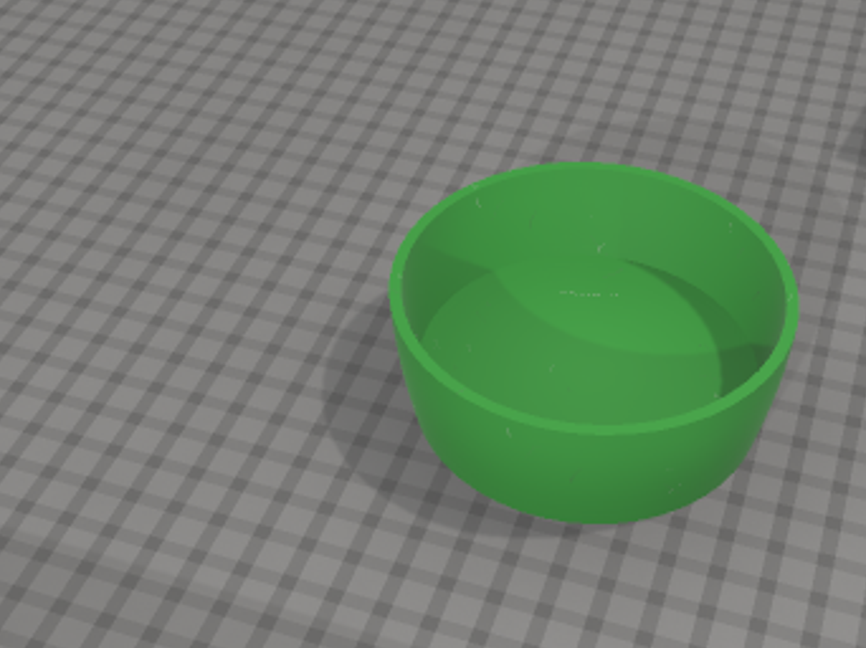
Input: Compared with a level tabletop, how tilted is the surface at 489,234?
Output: 82 deg
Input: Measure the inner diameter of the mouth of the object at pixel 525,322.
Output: 9.5 cm
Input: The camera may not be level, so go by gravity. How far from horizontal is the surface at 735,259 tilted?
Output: 83 deg
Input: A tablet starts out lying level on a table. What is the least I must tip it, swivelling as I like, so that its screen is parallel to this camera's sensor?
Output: 47 deg
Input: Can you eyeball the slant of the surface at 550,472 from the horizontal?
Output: 82 deg
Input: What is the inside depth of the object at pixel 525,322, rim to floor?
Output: 2.8 cm
